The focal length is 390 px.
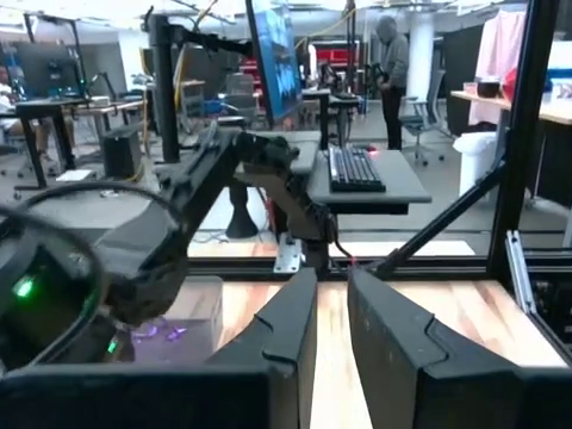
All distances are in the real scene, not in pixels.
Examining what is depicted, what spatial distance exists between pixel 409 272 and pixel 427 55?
14.941 ft

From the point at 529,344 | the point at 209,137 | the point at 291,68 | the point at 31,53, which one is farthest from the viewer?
the point at 31,53

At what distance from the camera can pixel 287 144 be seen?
50.0 centimetres

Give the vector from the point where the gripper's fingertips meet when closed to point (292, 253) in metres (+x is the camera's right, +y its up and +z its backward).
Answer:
(0.001, -0.063, -0.723)

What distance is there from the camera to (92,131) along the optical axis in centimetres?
516.2

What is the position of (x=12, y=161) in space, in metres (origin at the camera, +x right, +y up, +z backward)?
(-3.547, 0.689, -5.080)

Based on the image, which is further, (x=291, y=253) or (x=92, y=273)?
(x=291, y=253)

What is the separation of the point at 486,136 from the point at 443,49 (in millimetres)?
1831

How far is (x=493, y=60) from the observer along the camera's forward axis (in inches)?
131.68

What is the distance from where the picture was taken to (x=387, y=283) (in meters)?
0.75

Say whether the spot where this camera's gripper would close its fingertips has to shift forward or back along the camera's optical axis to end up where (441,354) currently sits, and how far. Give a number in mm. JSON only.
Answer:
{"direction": "back", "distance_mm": 49}

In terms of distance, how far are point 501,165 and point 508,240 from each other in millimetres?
143

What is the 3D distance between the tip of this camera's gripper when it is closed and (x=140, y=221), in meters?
0.28

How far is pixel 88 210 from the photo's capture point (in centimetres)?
373.2

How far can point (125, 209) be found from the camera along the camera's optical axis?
372.1cm

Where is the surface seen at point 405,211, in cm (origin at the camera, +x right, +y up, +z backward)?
(33.3, 0.8, -106.3)

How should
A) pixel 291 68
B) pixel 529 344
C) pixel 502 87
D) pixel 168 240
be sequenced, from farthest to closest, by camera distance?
1. pixel 502 87
2. pixel 291 68
3. pixel 529 344
4. pixel 168 240

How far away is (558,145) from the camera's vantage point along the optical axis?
2.92 meters

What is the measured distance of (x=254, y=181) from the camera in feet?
1.69

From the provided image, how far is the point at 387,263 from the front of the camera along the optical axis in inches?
29.38

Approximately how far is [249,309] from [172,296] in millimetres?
383

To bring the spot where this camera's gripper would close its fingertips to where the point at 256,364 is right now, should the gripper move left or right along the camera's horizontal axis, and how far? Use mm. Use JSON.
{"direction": "left", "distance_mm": 18}

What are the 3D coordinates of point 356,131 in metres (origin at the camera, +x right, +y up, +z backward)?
(0.853, 0.993, -4.617)

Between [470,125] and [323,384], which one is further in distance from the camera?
[470,125]

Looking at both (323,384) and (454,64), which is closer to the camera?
(323,384)

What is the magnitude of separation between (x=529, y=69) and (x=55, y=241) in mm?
687

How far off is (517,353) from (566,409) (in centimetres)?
63.2
